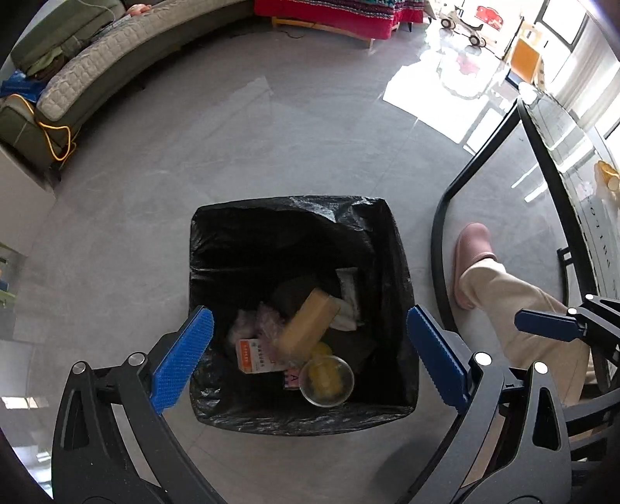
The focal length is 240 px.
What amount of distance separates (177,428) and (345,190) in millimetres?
750

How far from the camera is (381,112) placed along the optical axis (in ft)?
2.436

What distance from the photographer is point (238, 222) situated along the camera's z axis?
0.328m

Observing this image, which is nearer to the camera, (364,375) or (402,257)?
(402,257)

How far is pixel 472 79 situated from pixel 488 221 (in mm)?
1233

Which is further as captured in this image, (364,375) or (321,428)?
(364,375)

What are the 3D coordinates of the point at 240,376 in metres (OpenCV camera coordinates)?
(-0.120, 0.220, 0.353)

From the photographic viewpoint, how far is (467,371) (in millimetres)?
62

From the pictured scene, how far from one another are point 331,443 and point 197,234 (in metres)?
0.509

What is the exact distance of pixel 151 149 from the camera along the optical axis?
0.641 metres

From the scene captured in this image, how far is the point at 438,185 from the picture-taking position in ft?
2.114

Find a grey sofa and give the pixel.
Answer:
[96,66]

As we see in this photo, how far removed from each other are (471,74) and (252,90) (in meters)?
1.521

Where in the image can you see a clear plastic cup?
[327,382]

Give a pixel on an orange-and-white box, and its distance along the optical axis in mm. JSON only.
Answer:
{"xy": [253, 354], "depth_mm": 382}

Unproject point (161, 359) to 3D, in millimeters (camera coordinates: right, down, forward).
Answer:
(-55, 41, 68)

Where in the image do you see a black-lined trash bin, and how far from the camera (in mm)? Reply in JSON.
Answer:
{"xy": [395, 279], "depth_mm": 339}

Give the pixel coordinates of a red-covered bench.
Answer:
[349,15]

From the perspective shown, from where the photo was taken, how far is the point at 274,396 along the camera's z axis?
364 millimetres

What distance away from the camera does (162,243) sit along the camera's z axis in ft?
1.741

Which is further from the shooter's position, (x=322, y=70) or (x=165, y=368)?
(x=322, y=70)

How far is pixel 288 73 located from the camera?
31.74 inches
